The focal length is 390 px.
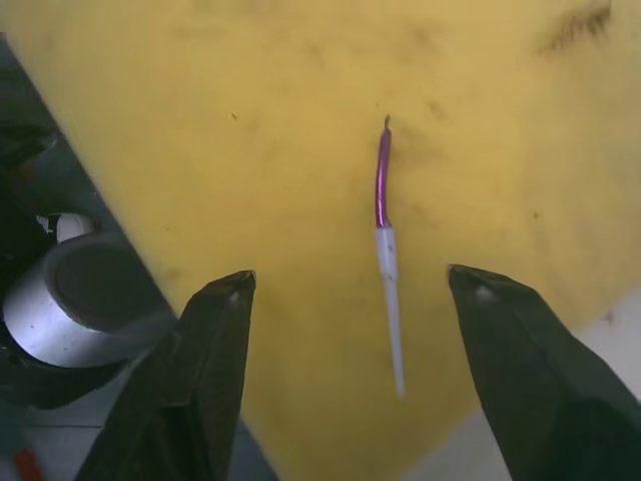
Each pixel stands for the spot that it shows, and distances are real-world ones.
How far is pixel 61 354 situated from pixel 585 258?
286mm

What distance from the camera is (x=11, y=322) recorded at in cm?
24.0

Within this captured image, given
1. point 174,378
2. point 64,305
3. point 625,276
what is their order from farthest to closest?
point 64,305
point 625,276
point 174,378

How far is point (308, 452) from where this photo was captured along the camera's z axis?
9.7 centimetres

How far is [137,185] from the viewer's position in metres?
0.121

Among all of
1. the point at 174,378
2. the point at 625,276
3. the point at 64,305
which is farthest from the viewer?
the point at 64,305

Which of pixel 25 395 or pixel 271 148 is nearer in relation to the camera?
pixel 271 148

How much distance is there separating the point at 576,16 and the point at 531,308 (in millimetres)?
114

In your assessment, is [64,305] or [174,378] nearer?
[174,378]

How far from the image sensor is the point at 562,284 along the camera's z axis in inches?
4.31

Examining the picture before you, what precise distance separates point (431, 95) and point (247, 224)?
71mm

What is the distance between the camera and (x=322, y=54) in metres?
0.129

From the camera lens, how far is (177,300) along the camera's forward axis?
0.365ft

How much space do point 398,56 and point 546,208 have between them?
0.067 metres

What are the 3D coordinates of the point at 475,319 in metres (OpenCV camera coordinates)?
(0.036, 0.019, 0.090)

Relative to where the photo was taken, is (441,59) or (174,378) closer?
(174,378)

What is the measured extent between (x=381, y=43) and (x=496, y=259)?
7.9 centimetres

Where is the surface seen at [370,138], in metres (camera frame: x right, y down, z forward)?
(0.015, -0.031, 0.122)

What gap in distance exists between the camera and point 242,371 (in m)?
0.088

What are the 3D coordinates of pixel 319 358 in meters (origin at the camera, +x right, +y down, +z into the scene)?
(0.000, 0.032, 0.103)

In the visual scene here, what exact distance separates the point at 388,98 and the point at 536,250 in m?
0.064

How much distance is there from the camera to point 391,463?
0.314 ft

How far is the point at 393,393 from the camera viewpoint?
100 mm
